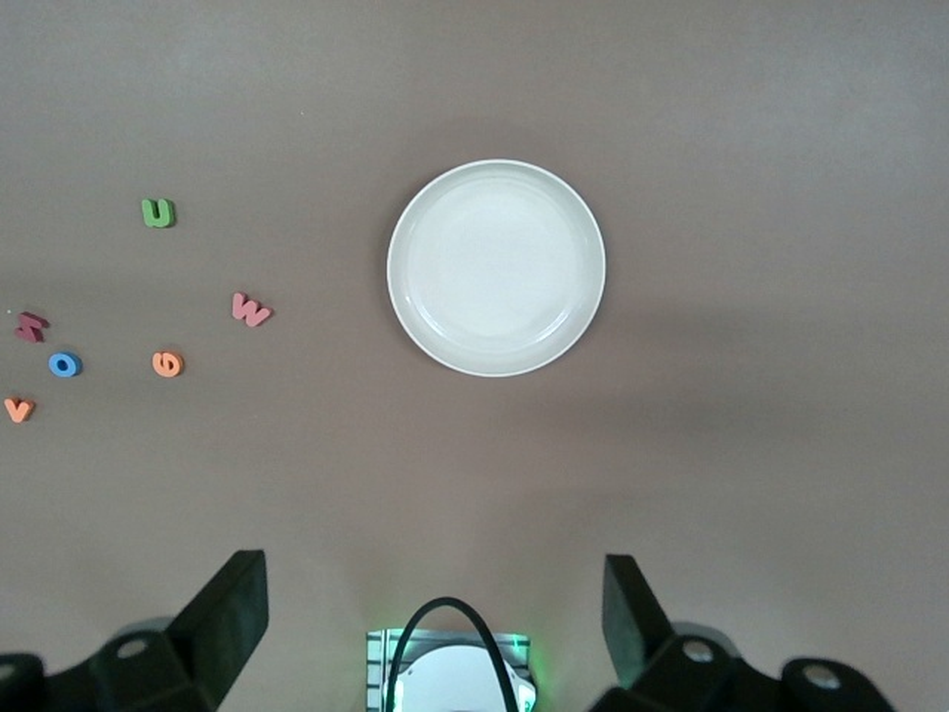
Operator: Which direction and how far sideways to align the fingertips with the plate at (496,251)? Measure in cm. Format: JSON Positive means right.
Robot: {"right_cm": 3.1}
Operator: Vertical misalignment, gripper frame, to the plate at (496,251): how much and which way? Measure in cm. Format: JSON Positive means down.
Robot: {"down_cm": -11.5}
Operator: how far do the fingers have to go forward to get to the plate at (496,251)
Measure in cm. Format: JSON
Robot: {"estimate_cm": 38.7}
